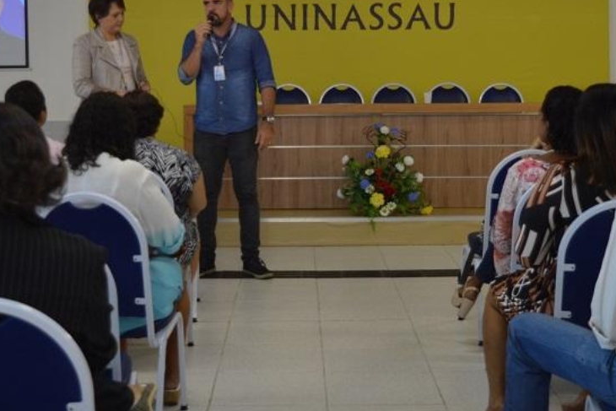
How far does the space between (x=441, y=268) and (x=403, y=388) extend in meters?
2.38

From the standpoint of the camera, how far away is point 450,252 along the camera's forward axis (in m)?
6.93

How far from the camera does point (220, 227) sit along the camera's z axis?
7.08m

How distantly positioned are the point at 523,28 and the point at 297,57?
2.07 meters

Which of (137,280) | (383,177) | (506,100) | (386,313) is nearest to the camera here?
(137,280)

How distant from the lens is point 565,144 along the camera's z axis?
3.64m

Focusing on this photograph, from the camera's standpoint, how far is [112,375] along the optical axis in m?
2.67

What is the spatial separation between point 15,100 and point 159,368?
1531 mm

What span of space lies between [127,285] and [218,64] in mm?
3095

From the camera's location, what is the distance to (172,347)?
3846 mm

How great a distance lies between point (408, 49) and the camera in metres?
9.63

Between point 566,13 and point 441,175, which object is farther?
point 566,13

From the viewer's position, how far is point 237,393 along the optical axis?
13.1ft

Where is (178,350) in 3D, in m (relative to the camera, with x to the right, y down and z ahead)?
(-0.47, 0.52, 3.80)

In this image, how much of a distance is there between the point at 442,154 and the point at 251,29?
1.90 m

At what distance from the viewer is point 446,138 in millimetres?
7477

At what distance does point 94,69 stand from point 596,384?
4.39 metres

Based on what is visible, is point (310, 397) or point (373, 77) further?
point (373, 77)

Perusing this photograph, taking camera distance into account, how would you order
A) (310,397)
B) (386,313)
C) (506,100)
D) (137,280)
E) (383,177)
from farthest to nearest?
(506,100) > (383,177) > (386,313) > (310,397) > (137,280)

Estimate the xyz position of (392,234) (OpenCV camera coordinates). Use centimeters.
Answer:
(57, 19, 717)

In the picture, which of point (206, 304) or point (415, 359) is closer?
point (415, 359)

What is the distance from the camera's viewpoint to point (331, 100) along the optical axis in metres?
8.69

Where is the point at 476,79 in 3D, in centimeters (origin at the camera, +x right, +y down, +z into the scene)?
(154, -115, 965)
